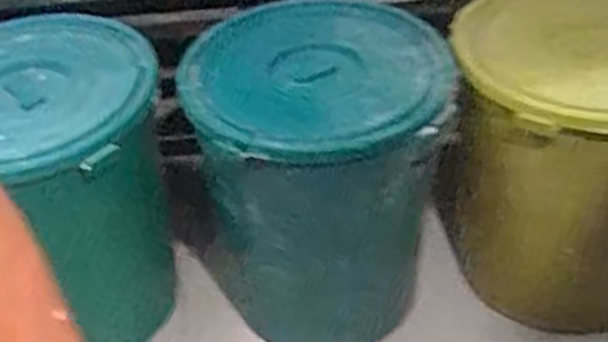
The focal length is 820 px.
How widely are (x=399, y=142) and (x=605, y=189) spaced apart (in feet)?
1.167

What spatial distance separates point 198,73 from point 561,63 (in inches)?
23.06

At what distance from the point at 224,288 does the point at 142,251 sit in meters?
0.183

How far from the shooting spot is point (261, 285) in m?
1.473

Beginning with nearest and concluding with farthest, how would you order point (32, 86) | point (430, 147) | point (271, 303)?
point (430, 147) → point (32, 86) → point (271, 303)

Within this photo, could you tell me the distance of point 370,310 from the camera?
143.0 centimetres

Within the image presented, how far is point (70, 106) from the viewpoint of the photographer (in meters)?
1.354

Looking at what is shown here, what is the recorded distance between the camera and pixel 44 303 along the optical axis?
39.9 centimetres

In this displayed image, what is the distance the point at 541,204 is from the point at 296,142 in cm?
49.1

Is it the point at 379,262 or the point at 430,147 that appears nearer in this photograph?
the point at 430,147

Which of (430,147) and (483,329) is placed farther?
(483,329)

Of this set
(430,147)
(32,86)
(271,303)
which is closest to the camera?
(430,147)

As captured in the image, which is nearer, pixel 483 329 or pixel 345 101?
pixel 345 101

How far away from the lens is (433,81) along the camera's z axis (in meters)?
1.221

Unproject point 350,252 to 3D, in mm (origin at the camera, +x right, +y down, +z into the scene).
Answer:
(77, 133, 1351)

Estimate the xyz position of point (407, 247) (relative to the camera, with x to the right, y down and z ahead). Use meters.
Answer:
(0.167, 0.124, 1.336)

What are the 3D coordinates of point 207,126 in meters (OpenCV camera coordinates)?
(-0.143, -0.065, 1.209)

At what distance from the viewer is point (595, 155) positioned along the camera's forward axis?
1242mm

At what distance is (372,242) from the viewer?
1.334 metres

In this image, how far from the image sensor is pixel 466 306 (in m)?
1.579

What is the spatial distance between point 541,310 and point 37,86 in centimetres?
99.0

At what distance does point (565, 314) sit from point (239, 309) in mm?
601

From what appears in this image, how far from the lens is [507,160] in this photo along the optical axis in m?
1.338
